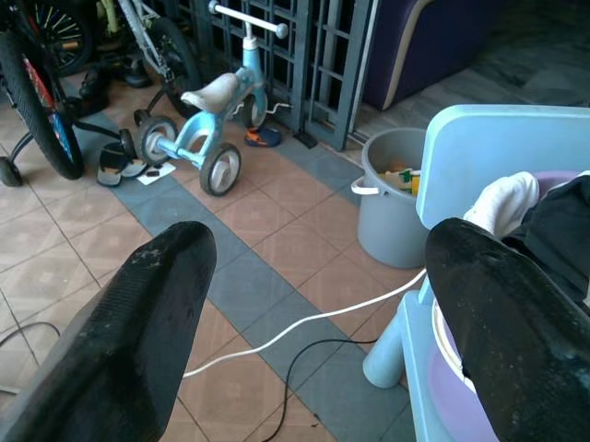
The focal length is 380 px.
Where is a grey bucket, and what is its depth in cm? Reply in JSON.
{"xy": [392, 197], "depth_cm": 91.4}
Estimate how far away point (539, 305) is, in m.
0.062
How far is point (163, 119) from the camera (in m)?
1.279
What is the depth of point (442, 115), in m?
0.465
